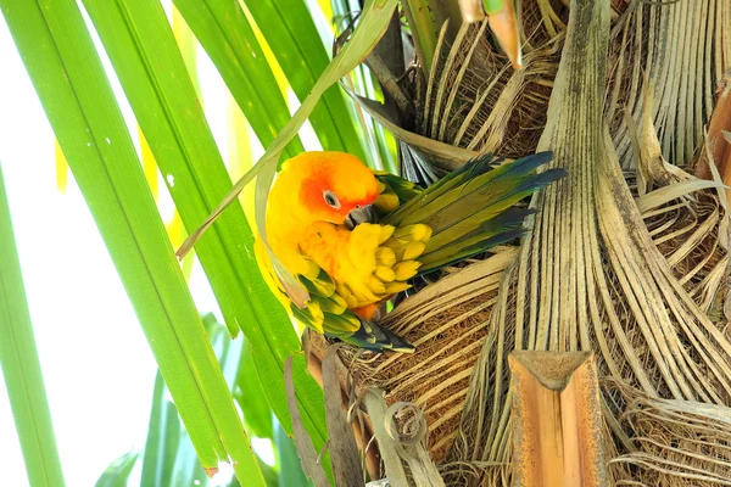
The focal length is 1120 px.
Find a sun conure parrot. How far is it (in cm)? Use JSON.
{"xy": [383, 233], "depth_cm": 67.9}
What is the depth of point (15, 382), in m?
0.510
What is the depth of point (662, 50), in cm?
61.1
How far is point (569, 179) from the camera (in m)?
0.590
